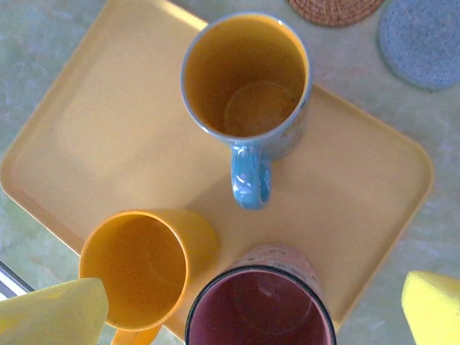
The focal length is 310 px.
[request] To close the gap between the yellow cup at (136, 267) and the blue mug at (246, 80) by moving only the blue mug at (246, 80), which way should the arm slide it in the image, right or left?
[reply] Left
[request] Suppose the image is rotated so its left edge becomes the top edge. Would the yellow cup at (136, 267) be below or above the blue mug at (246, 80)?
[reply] Above
